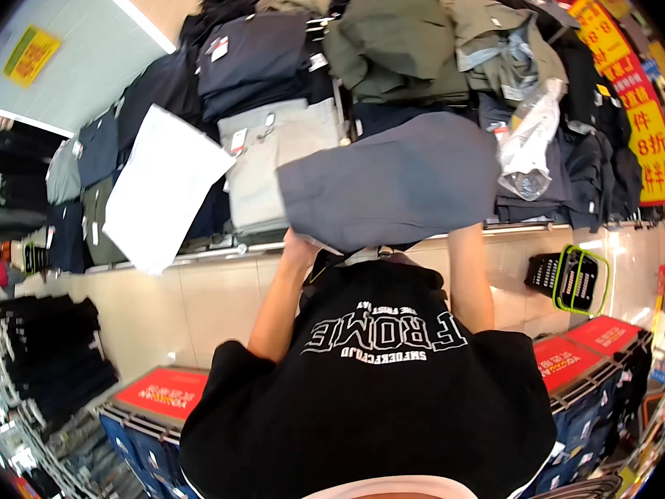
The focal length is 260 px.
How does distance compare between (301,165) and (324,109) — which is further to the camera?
(324,109)

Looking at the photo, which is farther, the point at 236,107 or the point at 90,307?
the point at 90,307

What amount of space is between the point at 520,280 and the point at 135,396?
243.6 cm

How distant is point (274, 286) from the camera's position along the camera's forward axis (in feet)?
1.329

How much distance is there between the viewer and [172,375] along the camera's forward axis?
1.290 m

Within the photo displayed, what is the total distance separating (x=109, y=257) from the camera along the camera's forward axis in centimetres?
62.5

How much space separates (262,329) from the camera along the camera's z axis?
1.325 feet

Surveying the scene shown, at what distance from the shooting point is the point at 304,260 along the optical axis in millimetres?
394

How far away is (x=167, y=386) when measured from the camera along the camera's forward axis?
1126 millimetres

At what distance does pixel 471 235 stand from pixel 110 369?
260.4cm

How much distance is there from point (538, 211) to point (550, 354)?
1056mm

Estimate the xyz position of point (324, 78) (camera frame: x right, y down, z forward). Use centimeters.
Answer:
(-2.0, -48.2, 60.5)

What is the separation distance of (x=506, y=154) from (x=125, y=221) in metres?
1.060

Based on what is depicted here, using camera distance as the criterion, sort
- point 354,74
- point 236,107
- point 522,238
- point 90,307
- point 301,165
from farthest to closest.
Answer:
point 90,307 > point 522,238 > point 236,107 > point 354,74 > point 301,165

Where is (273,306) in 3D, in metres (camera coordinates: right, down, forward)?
(-0.097, 0.093, 0.406)

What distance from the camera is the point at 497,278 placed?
1.393 meters

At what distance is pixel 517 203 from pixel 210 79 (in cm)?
91.7

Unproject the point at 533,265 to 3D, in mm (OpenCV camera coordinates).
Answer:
(1263, 98, 1239)

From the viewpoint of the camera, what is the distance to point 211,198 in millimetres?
603

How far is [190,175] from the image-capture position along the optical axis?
0.567 metres

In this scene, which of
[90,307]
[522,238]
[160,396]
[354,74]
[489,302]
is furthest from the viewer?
[90,307]

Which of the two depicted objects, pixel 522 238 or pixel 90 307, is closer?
pixel 522 238

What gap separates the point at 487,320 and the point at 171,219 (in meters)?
0.736
